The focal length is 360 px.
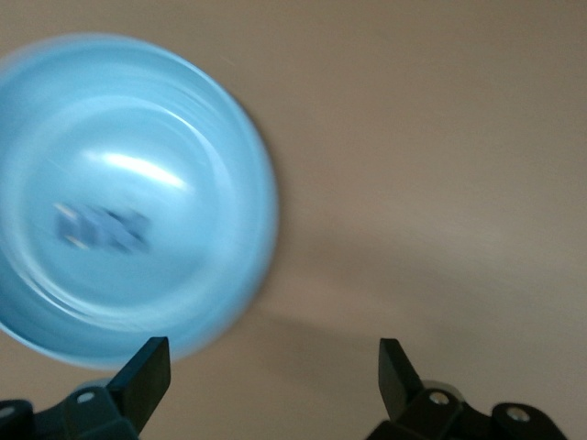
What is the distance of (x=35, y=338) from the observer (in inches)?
8.61

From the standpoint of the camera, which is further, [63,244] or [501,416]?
[63,244]

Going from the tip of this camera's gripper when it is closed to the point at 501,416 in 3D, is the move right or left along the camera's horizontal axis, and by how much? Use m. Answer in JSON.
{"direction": "right", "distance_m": 0.066}

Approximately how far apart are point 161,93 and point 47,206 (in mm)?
104

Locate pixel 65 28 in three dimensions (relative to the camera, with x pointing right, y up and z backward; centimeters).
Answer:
(-15.0, 12.7, -23.0)

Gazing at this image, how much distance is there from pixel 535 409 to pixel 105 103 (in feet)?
0.855

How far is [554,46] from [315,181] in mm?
192

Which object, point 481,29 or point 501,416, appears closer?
point 501,416

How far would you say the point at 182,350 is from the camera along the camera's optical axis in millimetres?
243

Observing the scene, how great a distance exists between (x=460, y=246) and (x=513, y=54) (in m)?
0.138

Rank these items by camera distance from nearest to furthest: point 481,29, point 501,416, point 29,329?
point 501,416
point 29,329
point 481,29

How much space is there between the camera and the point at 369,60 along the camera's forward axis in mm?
241

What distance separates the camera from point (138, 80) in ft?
0.728

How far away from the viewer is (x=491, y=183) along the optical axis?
249 mm

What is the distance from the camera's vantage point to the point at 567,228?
25.3cm

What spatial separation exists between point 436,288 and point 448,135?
108 millimetres

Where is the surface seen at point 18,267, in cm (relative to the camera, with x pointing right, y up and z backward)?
(-17.8, -2.8, -22.6)

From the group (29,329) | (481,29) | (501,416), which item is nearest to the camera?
(501,416)

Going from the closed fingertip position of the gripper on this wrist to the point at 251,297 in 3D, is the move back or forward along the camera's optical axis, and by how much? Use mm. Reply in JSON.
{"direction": "forward", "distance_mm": 79}

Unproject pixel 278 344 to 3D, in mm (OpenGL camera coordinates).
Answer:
(-13, -84, -247)

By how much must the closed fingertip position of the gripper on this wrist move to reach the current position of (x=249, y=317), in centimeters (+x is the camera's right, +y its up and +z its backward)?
(-2.2, -0.2, -8.0)

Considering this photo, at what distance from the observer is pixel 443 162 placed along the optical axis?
24.6 centimetres

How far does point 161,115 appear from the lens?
22.8 cm

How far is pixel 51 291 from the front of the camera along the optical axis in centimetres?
22.9

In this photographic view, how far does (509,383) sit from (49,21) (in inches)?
15.86

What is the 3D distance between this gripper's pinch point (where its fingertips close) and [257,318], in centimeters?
8.2
